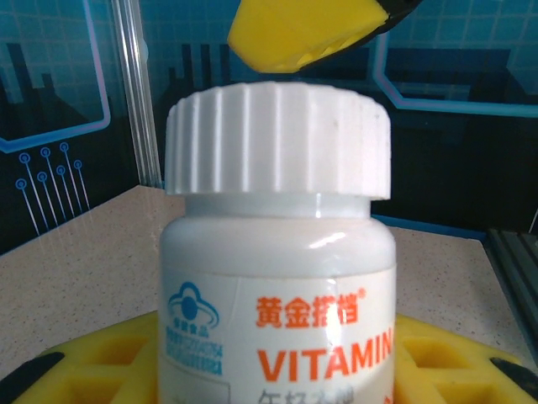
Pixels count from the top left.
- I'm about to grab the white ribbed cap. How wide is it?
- 16 mm
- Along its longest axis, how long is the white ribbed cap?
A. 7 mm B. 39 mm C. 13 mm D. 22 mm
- B.
